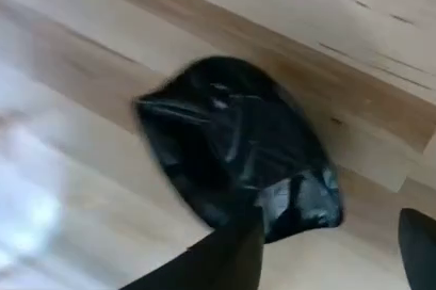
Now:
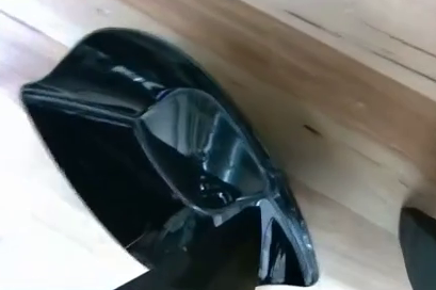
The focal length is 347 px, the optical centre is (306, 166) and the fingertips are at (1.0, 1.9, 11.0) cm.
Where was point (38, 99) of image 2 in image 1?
[149, 107]
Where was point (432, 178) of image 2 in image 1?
[416, 147]
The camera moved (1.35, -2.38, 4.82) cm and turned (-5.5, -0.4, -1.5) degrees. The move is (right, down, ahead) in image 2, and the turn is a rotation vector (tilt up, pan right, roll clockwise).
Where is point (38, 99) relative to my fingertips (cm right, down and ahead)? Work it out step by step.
Same point in image 1: (149, 107)
Lens distortion: small
With the camera's turn undone = (149, 107) rotated by (5.5, 0.4, 1.5) degrees = (151, 68)
Shift in x = 151 − 38 = 113 px
Pixels from centre = 151 − 306 = -155 px
Depth = (focal length × move right − pixels from centre × move ahead) / shift = (347 × 1.35 − (-155) × 4.82) / 113 = (468.45 − (-747.1)) / 113 = 1215.55 / 113 = 10.8 cm
Right of the camera = (x − centre x) × depth / focal length = (38 − 306) × 10.8 / 347 = -8.3 cm
Down from the camera = (y − centre y) × depth / focal length = (99 − 166) × 10.8 / 347 = -2.1 cm
Offset = (right, down, depth) − fingertips = (-8.3, -2.1, 10.8) − (1.0, 1.9, 11.0) = (-9.3, -4.0, -0.2) cm
Would the fingertips close on that exact spot? no
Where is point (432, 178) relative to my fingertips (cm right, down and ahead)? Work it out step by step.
Same point in image 1: (416, 147)
Lens distortion: small
With the camera's turn undone = (416, 147) rotated by (5.5, 0.4, 1.5) degrees = (421, 116)
Shift in y = 116 − 178 = -62 px
Pixels from centre = 116 − 166 = -50 px
Depth = (focal length × move down − pixels from centre × move ahead) / shift = (347 × (-2.38) − (-50) × 4.82) / (-62) = (-825.86 − (-241)) / (-62) = -584.86 / (-62) = 9.4 cm
Right of the camera = (x − centre x) × depth / focal length = (432 − 306) × 9.4 / 347 = 3.4 cm
Down from the camera = (y − centre y) × depth / focal length = (178 − 166) × 9.4 / 347 = 0.3 cm
Offset = (right, down, depth) − fingertips = (3.4, 0.3, 9.4) − (1.0, 1.9, 11.0) = (2.4, -1.6, -1.6) cm
Would the fingertips close on that exact spot? no
